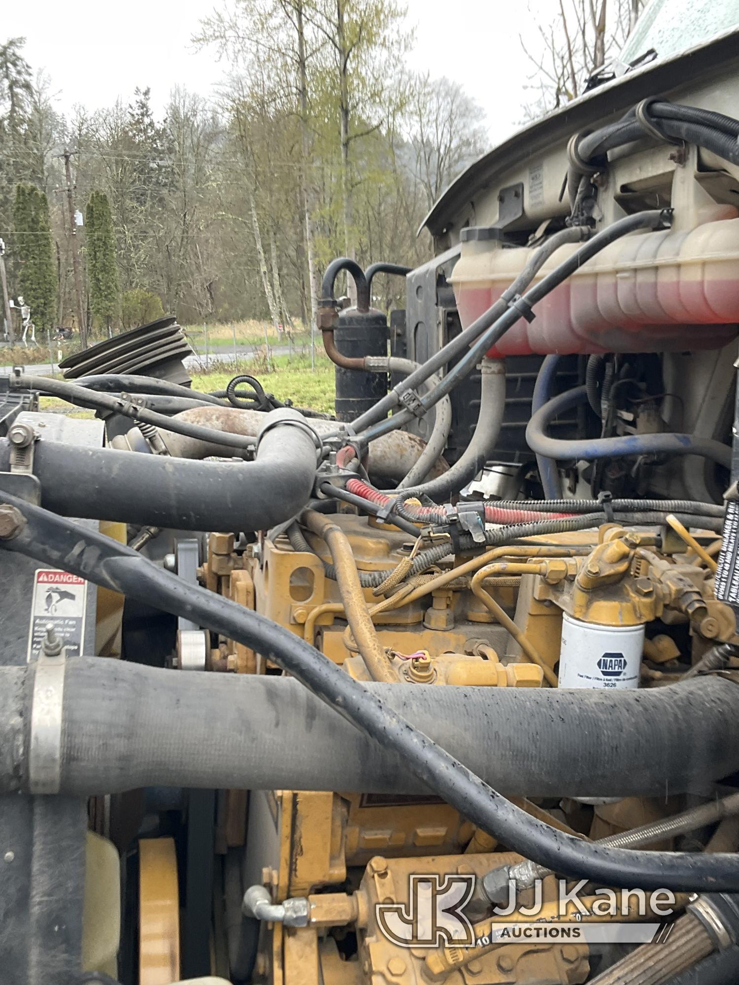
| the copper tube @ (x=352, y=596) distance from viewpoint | 4.7 feet |
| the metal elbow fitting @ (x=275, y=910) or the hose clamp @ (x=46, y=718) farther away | the metal elbow fitting |
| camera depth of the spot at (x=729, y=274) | 5.0 feet |
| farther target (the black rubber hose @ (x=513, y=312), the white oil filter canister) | the black rubber hose |
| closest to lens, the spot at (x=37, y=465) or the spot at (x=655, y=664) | the spot at (x=37, y=465) |
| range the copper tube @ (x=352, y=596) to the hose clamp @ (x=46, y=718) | 1.4 feet |
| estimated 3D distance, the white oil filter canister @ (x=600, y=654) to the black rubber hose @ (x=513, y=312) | 1.9 feet |
